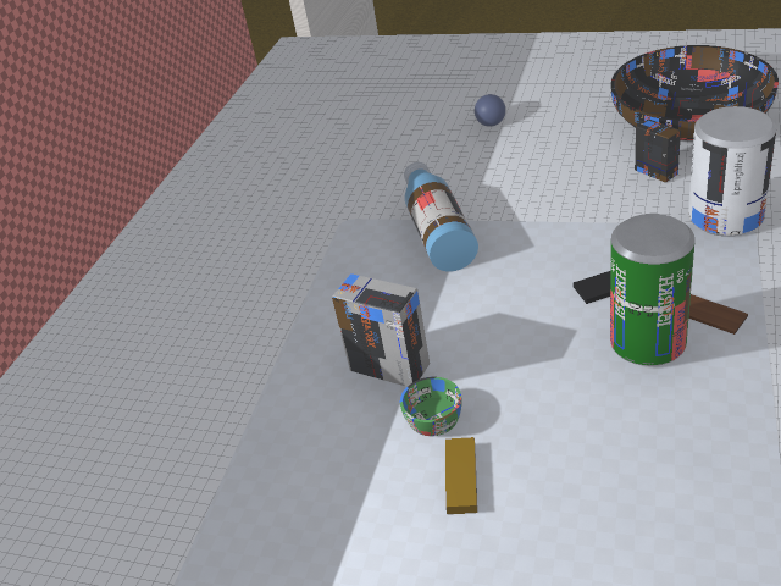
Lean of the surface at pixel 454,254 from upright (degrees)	0
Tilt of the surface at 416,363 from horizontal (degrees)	90
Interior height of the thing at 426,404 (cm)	2.0
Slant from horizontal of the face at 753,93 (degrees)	41
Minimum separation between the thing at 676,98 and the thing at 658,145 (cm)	1.3
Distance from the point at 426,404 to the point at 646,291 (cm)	21.0
